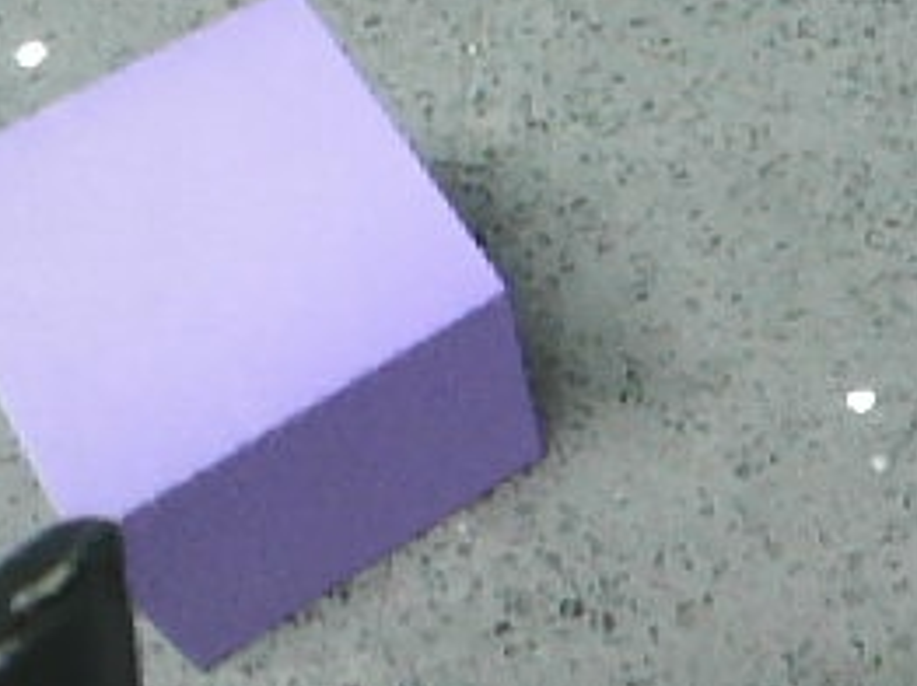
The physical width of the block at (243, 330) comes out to 6 centimeters.
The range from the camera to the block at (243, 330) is 22 centimeters.
